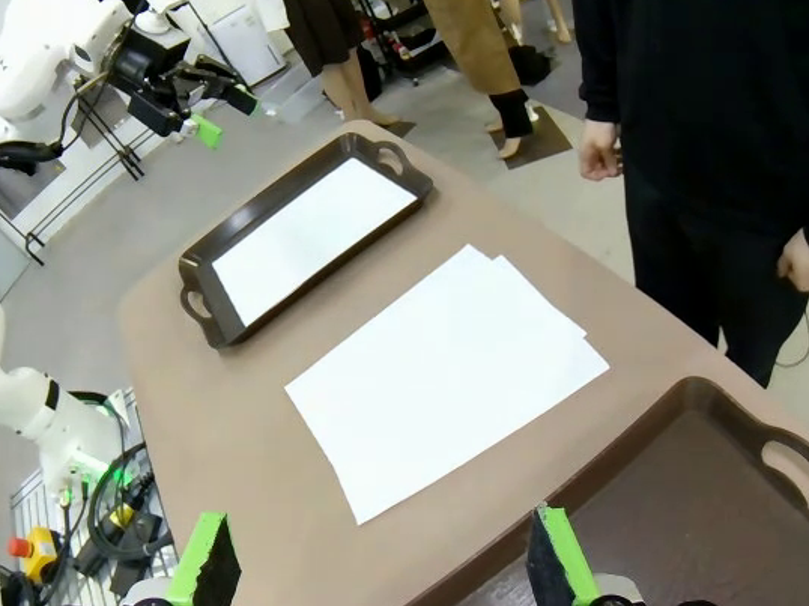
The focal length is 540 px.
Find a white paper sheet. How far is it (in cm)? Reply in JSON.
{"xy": [463, 360], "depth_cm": 58.6}
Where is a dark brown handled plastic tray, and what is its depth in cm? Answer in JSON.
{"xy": [678, 510], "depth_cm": 40.4}
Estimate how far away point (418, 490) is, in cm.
52.4
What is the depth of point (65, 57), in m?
0.47
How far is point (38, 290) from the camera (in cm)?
364.5
